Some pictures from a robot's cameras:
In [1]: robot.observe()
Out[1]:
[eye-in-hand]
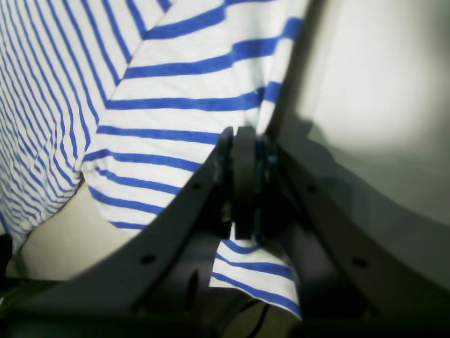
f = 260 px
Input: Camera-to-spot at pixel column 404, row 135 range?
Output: roughly 9.2 cm
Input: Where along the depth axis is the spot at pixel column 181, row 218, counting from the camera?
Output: roughly 7.2 cm
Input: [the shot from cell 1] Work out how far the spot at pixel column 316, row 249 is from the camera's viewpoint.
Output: roughly 6.4 cm
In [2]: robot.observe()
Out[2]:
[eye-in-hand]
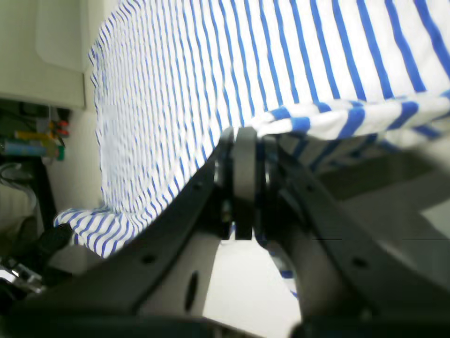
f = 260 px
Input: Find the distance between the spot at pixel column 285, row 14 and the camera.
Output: roughly 25.2 cm
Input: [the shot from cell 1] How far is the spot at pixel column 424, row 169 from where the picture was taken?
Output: roughly 9.0 cm
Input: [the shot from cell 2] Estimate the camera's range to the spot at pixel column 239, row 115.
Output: roughly 30.5 cm
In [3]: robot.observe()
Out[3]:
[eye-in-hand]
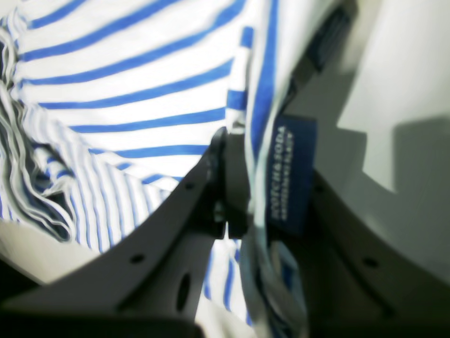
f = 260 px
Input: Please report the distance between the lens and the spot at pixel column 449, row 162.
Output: roughly 10.2 cm
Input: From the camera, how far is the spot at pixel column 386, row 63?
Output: roughly 10.6 cm
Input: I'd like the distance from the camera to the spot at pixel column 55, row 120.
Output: roughly 25.8 cm
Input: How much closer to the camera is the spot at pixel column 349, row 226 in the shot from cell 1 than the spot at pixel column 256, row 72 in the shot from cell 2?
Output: 21.9 cm
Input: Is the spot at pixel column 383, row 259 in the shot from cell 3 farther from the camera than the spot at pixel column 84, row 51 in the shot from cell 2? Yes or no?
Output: no
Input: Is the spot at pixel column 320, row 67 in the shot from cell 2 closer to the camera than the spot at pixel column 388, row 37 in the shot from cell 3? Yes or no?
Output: no
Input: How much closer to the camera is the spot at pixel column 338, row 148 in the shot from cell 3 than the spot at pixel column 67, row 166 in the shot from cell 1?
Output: 13.1 cm
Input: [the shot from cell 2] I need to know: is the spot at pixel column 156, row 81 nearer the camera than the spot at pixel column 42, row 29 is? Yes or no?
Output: yes
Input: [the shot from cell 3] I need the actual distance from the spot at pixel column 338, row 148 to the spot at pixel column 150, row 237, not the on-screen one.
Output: roughly 10.2 cm
